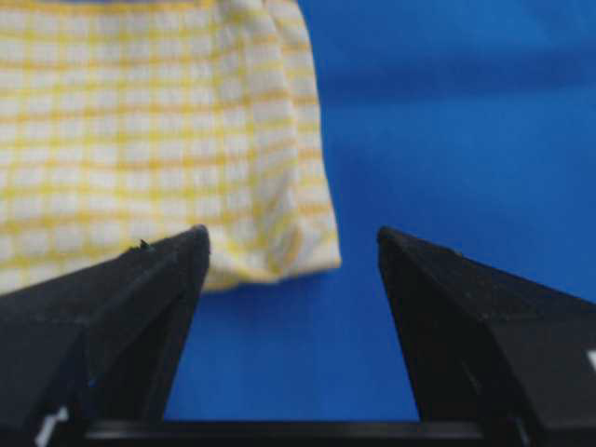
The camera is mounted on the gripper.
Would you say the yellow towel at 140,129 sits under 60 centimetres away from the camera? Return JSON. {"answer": true}
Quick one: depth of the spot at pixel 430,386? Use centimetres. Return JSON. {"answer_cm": 12.6}
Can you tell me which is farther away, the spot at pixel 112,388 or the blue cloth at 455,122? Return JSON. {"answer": "blue cloth at 455,122"}
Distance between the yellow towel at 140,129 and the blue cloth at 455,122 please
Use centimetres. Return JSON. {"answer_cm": 14.3}
